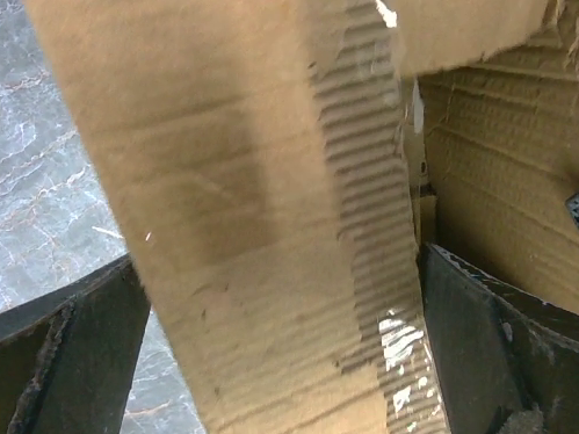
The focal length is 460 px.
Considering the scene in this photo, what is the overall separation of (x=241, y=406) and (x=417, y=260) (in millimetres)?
63

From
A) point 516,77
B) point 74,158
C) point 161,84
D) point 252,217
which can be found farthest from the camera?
point 74,158

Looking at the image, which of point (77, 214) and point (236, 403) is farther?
point (77, 214)

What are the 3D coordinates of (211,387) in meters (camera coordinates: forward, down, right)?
(0.119, 0.044, -0.020)

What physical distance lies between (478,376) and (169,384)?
0.285 metres

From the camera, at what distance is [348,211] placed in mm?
113

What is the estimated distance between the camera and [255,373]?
4.75 inches

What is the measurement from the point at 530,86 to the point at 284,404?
14.4cm

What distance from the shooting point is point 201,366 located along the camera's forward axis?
0.116m

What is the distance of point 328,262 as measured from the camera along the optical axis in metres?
0.116

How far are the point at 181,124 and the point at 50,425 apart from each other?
6.2 centimetres

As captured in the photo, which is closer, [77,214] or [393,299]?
[393,299]

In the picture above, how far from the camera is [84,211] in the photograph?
283mm

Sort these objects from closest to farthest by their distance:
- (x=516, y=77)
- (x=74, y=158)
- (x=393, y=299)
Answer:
(x=393, y=299) < (x=516, y=77) < (x=74, y=158)

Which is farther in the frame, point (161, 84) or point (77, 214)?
point (77, 214)

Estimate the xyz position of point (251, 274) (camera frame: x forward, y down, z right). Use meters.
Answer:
(0.110, 0.014, -0.009)

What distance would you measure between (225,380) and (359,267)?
0.045 metres

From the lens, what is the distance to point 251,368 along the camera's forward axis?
0.393 feet

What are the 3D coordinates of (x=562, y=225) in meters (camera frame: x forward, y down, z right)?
(0.176, 0.003, 0.106)

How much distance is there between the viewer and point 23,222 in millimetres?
280

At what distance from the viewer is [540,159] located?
0.584 feet

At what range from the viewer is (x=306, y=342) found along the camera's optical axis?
0.121 meters
